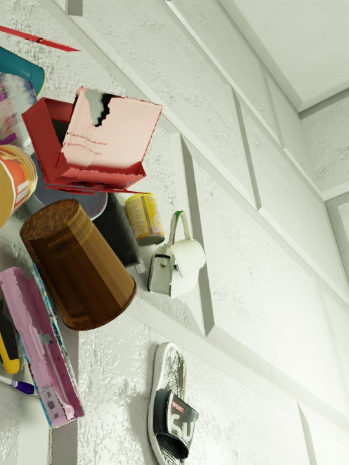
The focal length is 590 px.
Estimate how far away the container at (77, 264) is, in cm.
90.9
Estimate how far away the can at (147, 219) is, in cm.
126.1
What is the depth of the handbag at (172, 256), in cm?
124.1
